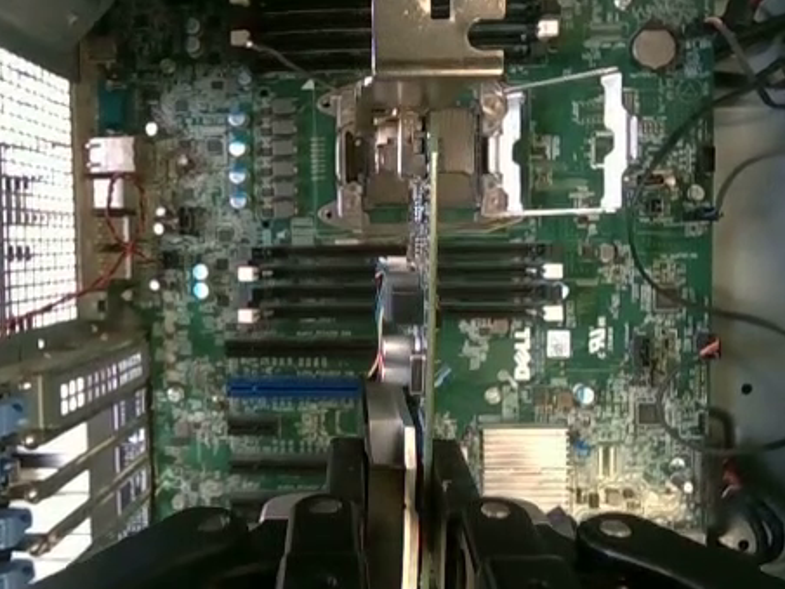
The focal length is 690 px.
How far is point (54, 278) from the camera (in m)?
0.299
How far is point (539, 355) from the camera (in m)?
0.342
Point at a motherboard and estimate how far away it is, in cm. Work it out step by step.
Pixel: (271, 226)
Edge pixels: (138, 249), (709, 249)
Size in pixels = 709 - 138 = 571 px
True size ≈ 28.6 cm
Depth = focal length · true size / size in pixels = 690 · 28.6 / 571 = 34.6 cm
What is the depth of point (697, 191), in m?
0.329
